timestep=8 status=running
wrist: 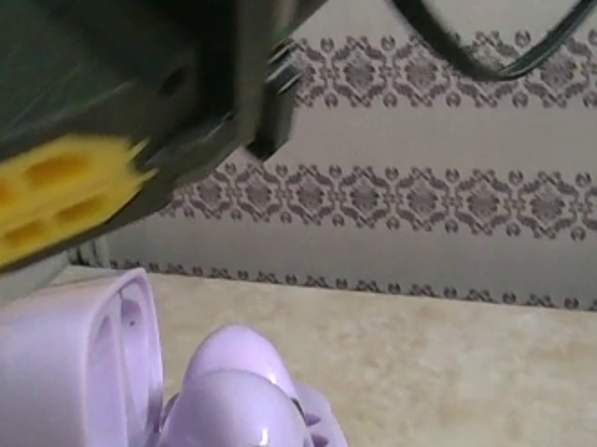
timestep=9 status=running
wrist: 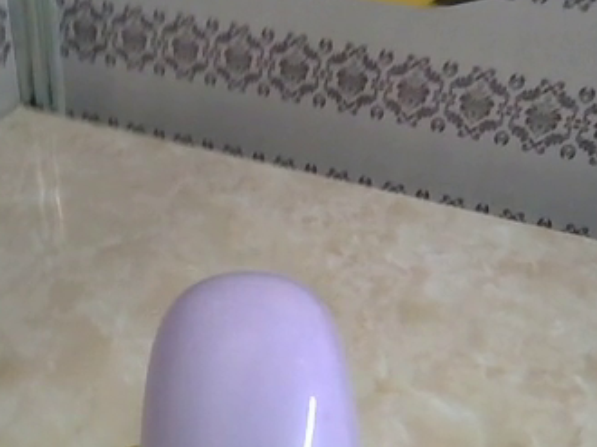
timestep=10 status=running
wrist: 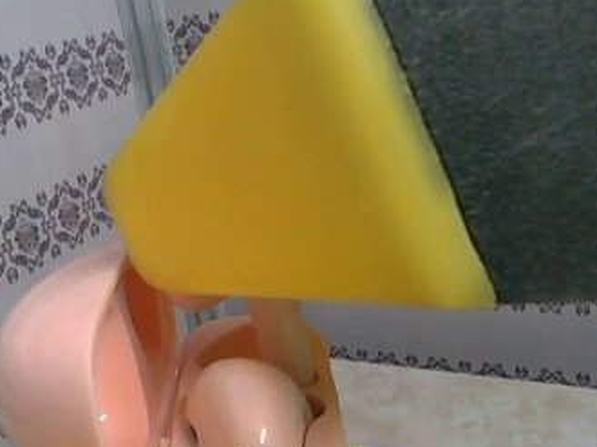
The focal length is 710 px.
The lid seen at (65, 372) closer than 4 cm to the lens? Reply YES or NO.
NO.
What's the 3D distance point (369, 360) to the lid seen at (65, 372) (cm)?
The estimated distance from the lid seen at (65, 372) to point (369, 360) is 79.3 cm.
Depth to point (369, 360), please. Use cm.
The camera sees point (369, 360) at a depth of 83.8 cm.
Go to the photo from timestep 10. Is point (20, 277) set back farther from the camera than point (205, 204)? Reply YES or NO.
YES.
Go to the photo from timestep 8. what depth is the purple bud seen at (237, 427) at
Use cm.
The distance between the lens and the purple bud seen at (237, 427) is 5.8 cm.
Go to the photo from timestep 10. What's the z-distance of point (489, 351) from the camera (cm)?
In camera coordinates, point (489, 351) has a depth of 76.8 cm.
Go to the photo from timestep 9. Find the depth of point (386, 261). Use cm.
From where the picture was taken, point (386, 261) is about 56.7 cm away.
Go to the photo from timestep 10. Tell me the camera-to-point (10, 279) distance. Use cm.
Relative to the camera, point (10, 279) sits at a depth of 65.3 cm.
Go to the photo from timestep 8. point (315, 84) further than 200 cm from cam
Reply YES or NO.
NO.
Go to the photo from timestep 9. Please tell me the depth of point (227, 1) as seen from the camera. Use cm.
Relative to the camera, point (227, 1) sits at a depth of 69.5 cm.
